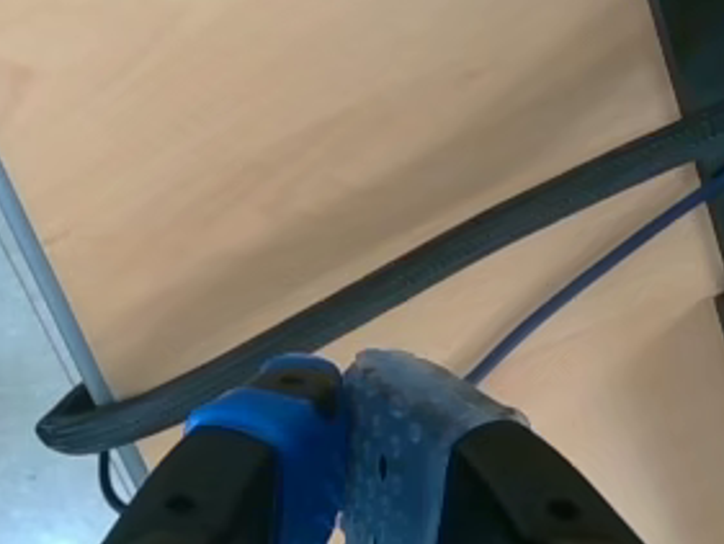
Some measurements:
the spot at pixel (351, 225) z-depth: 38.0cm
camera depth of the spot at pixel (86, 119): 36.0cm
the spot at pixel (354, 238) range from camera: 38.1cm
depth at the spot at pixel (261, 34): 36.4cm
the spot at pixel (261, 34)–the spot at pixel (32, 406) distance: 85.3cm
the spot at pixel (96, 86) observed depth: 35.8cm
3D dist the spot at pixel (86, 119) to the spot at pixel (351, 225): 10.3cm
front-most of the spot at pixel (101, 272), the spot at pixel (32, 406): the spot at pixel (101, 272)
